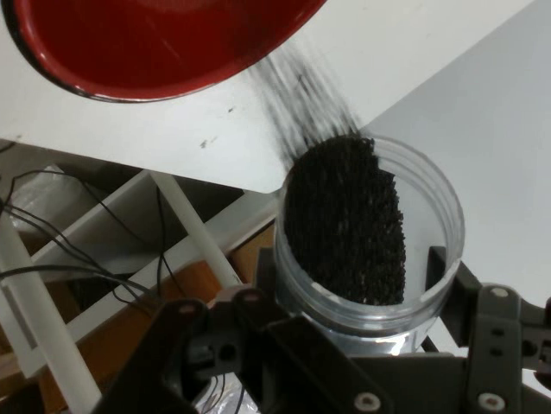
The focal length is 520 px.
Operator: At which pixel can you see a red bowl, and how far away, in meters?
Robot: (155, 42), 0.246 meters
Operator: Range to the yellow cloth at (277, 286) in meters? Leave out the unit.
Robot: No yellow cloth visible.
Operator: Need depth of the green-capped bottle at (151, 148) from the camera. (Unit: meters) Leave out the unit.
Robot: Not in view.
